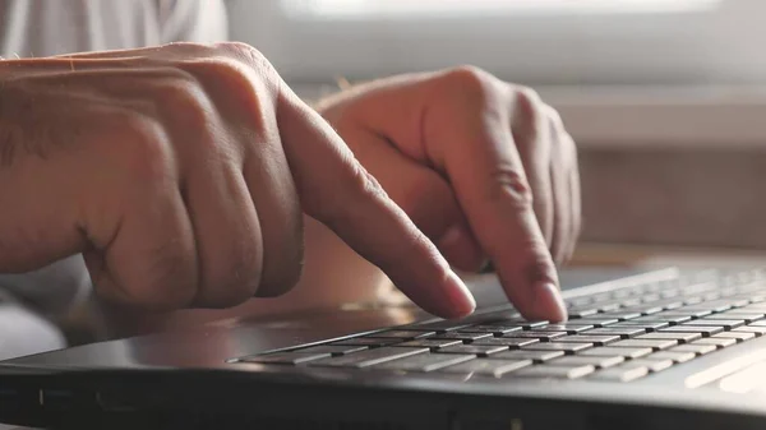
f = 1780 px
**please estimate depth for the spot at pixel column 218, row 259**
54.3 cm

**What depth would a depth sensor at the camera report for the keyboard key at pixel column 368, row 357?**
49.0 cm

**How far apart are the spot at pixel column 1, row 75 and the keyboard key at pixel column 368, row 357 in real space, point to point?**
14.8 cm

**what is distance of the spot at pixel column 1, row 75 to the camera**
54.1 cm

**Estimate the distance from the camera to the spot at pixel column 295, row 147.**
58.0 cm

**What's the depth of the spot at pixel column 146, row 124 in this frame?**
52.1 cm

